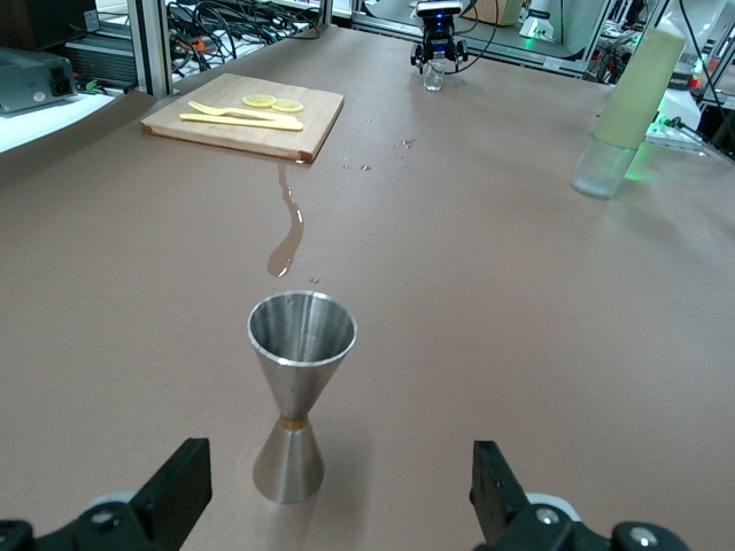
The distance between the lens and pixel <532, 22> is 261.0 centimeters.
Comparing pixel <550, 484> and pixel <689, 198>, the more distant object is pixel <689, 198>.
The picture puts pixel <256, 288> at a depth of 39.1 centimeters.
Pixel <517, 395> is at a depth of 34.2 centimeters.
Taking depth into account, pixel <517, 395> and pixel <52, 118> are 69.3 centimeters apart.
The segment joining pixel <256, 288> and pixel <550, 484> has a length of 27.1 centimeters.
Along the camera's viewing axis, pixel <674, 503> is 28.8 centimeters out.
